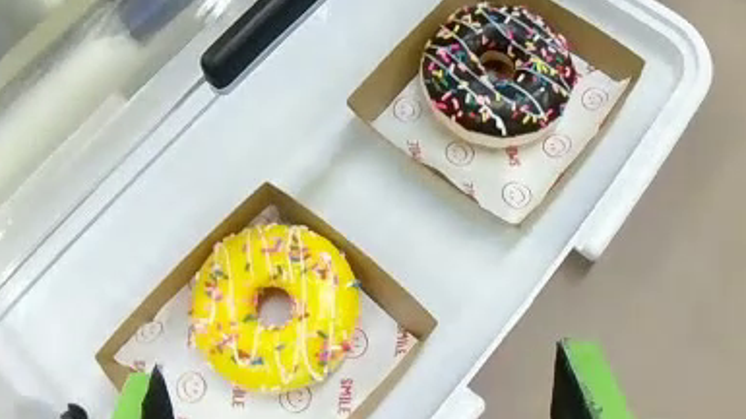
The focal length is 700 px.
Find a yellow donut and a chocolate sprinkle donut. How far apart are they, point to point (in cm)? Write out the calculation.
Yellow donut: pixel (272, 359), depth ≈ 35.4 cm
Chocolate sprinkle donut: pixel (498, 74), depth ≈ 42.0 cm
Difference across the image ≈ 20.4 cm
Depth difference = 42.0 - 35.4 = 6.6 cm
Distance = √(difference across the image² + depth difference²) = √(20.4² + 6.6²) = 21.4 cm
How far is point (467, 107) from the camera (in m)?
0.405
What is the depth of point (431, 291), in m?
0.392
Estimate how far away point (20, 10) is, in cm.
182.3
